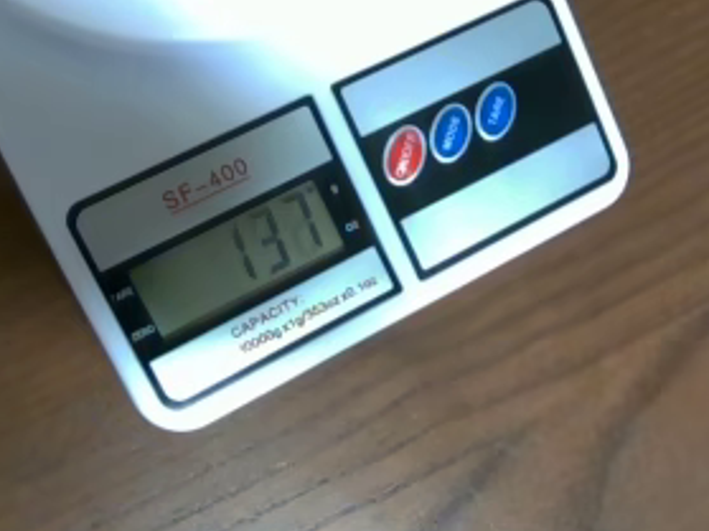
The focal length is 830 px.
With the display at pixel 224,268 as the fixed target, is the scale at pixel 298,120 moved down or up in the image?
A. down B. up
Answer:
A.
Considering only width, is the display at pixel 224,268 too wide to pass between fingers opened to 0.3 inches?
A. Yes B. No
Answer:
A.
For horizontal centring in the photo, must the display at pixel 224,268 travel left or right?
A. right B. left
Answer:
A.
